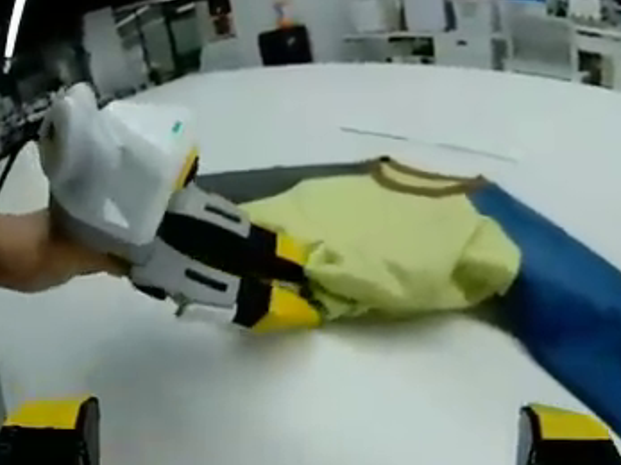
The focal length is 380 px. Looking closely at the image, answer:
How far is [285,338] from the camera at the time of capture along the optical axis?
0.255m

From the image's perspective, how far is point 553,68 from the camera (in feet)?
5.619

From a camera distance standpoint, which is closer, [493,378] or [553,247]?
[493,378]

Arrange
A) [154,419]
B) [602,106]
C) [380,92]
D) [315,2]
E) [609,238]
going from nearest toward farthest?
[154,419], [609,238], [602,106], [380,92], [315,2]

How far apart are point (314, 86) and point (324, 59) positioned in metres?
2.204

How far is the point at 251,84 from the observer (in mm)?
1122

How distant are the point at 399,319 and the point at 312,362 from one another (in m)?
0.067

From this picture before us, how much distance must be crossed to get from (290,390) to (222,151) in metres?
0.480

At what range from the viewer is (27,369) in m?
0.252

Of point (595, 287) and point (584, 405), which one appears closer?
point (584, 405)

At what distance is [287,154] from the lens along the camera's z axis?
546 millimetres

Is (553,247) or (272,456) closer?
(272,456)

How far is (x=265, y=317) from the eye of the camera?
230mm

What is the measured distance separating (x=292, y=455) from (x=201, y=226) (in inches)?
5.92

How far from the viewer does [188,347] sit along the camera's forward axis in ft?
0.853

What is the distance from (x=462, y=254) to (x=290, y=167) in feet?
1.019

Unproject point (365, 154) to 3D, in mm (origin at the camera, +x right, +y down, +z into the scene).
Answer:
(74, -104, 497)

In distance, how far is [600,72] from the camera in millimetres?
1614

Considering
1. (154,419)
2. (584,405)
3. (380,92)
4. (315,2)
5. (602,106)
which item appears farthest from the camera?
(315,2)

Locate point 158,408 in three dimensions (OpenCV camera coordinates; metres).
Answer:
(-0.099, 0.117, 0.217)

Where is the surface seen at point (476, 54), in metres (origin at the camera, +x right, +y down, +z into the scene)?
(1.035, -1.096, 2.005)

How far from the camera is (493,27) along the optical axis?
1872 mm

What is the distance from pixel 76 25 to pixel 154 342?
5531mm
